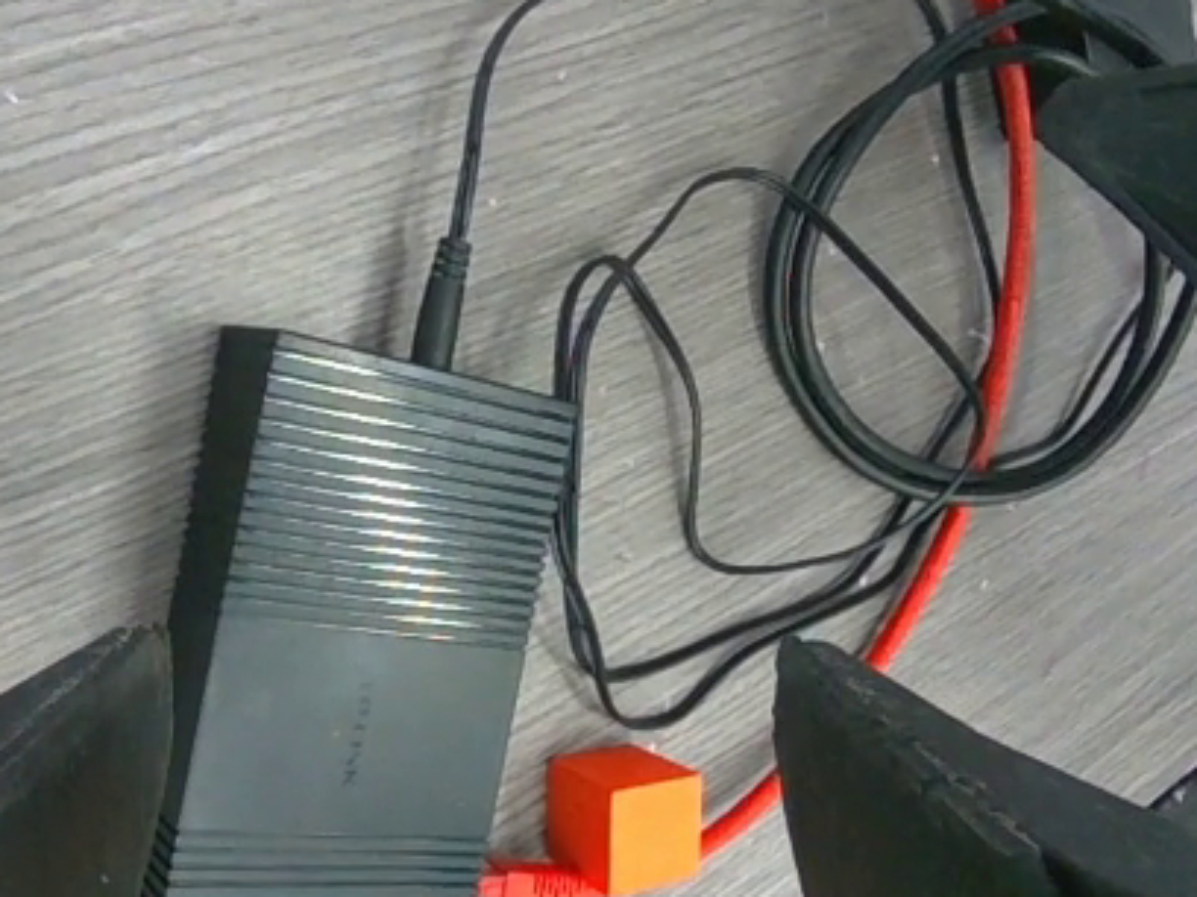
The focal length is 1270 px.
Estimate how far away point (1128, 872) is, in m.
0.074
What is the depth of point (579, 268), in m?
0.280
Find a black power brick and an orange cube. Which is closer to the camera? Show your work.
Black power brick: at (382, 467), depth ≈ 23.1 cm
Orange cube: at (623, 828), depth ≈ 27.2 cm
Depths: 23.1 < 27.2
Closer to the camera: black power brick
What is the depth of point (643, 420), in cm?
29.3
